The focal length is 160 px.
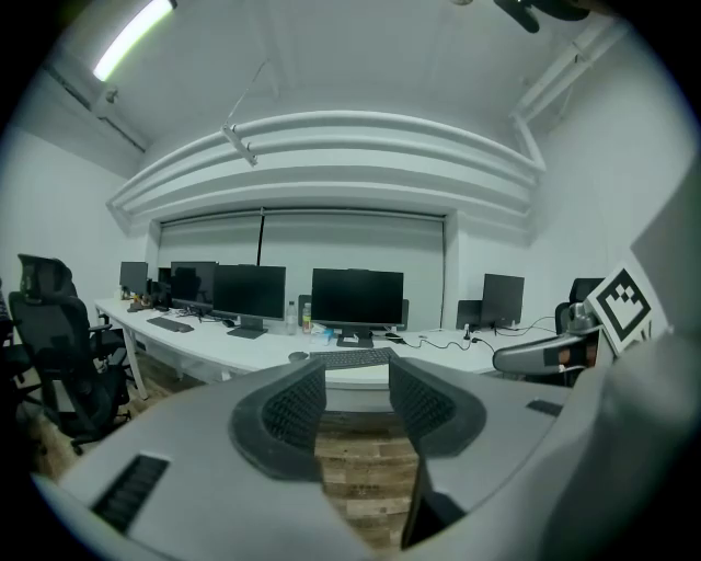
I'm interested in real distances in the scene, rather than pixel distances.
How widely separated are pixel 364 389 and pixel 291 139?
1.48 metres

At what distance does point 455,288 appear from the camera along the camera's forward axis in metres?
1.27

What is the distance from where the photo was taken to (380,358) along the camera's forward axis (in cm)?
72.2

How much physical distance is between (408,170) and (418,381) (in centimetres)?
144.6

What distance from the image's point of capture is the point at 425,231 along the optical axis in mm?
1449

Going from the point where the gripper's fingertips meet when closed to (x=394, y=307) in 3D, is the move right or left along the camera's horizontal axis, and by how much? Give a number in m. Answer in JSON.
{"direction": "right", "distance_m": 0.226}

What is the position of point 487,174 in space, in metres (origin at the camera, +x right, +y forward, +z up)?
(1.239, 1.139, 0.974)

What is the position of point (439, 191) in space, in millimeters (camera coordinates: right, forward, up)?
(766, 1297, 796)

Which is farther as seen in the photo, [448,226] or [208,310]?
[448,226]

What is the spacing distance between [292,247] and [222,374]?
1127 millimetres

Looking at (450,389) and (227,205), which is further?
(227,205)

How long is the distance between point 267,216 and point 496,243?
2.22 m

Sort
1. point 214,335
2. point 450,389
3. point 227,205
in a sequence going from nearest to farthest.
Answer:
point 450,389, point 214,335, point 227,205

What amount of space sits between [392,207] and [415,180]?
0.31m

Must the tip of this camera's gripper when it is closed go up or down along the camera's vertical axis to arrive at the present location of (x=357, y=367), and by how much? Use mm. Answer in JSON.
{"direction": "down", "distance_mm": 330}

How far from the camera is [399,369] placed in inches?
3.81

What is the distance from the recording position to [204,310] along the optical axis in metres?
1.11

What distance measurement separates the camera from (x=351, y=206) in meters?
1.41

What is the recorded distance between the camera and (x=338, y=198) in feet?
4.22

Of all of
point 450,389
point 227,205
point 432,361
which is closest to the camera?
point 450,389

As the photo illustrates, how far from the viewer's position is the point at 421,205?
4.273 ft

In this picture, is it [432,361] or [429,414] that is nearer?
[429,414]

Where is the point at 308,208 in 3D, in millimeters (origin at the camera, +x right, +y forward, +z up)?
(-427, 1423, 648)

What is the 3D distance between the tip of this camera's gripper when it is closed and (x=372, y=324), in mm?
862

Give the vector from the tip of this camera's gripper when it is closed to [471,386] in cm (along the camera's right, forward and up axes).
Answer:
(4.6, -5.1, 0.4)

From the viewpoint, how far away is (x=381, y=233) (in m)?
1.45

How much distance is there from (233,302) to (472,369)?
135.8 centimetres
